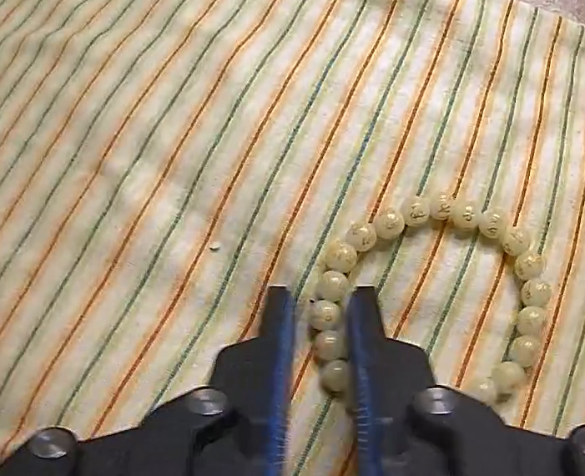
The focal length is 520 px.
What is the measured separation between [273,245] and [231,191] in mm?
18

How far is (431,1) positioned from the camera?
148mm

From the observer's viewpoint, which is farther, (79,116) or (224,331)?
(79,116)

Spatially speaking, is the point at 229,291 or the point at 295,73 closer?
the point at 229,291

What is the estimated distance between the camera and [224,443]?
7.8cm

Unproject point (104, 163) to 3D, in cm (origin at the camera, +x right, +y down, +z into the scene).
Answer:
(-5.3, -2.0, 13.7)

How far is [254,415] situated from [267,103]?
9.0cm

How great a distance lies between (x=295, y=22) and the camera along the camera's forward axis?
151mm

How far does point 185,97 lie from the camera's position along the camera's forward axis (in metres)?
0.143

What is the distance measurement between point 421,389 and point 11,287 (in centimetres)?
10.6

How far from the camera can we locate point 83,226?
13.1 centimetres

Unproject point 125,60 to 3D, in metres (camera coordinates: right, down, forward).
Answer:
(-0.053, -0.054, 0.148)

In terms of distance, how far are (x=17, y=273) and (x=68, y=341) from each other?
0.025 m

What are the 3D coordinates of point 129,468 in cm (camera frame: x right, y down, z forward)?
(-2.4, 3.4, 6.8)

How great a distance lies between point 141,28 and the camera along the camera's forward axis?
0.153 metres

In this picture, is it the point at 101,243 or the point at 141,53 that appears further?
the point at 141,53

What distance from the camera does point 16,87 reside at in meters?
0.147

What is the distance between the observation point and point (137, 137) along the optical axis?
0.139 metres

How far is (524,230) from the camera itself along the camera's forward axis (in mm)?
125

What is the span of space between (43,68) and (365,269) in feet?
0.395

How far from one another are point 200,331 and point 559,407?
0.090 meters
